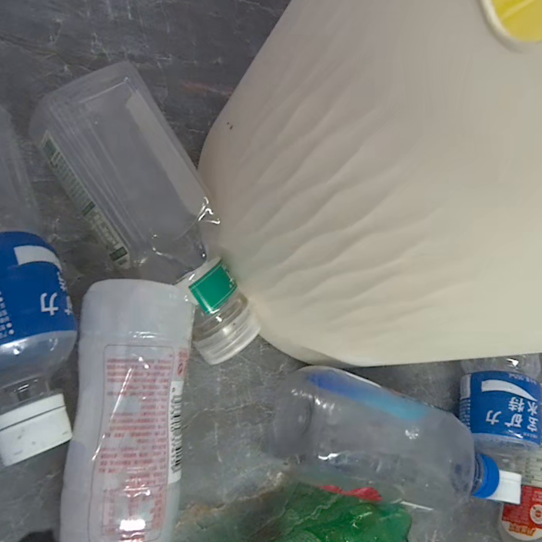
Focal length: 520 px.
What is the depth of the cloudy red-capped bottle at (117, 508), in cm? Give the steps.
Actual span ≈ 5.2 cm
Edge pixels: (61, 504), (175, 513)
Span in the image = √((175 - 61)² + (513 - 504)²) = 114 px
Distance = focal length · actual span / span in the image = 520 · 5.2 / 114 = 23.7 cm
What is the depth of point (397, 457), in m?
0.320
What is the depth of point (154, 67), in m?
0.364
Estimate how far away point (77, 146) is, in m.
0.262
